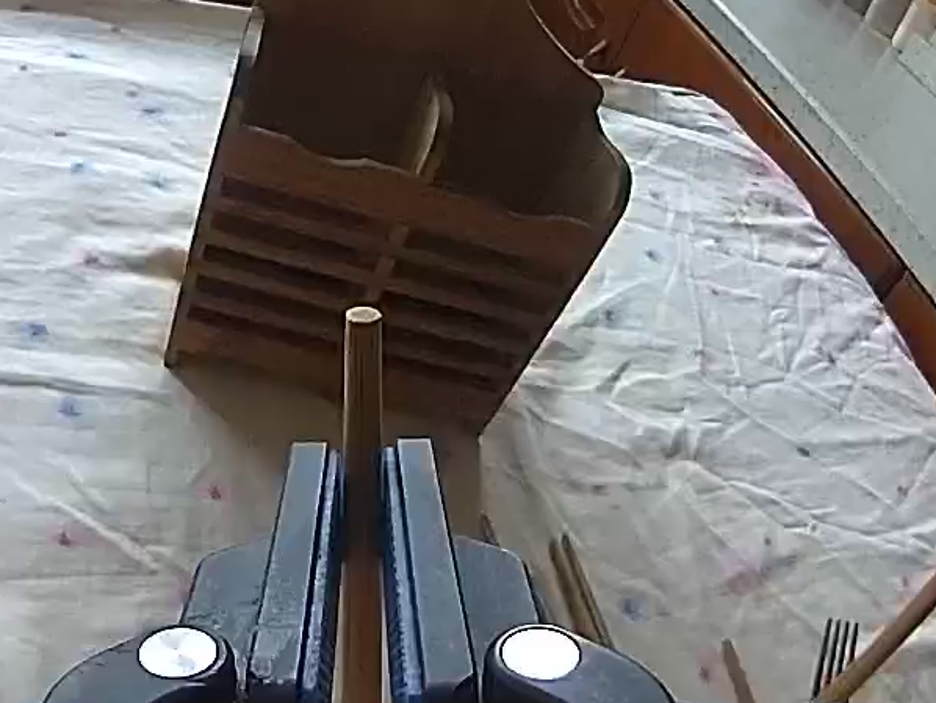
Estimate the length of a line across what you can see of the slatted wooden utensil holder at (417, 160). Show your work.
Physical span ≈ 14.5 cm
Edge pixels: (222, 122), (617, 218)
Apparent span = sqrt((617 - 222)^2 + (218 - 122)^2) = 406 px
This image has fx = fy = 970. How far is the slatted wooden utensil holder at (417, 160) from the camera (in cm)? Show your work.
Distance from the camera = focal length * physical span / apparent span = 970 * 14.5 / 406 = 34.6 cm
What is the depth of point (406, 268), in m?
0.356
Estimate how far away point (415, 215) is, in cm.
34.0
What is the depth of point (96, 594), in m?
0.293
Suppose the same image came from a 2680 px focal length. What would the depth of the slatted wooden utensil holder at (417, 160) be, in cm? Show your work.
Distance from the camera = focal length * physical span / apparent span = 2680 * 14.5 / 406 = 95.7 cm
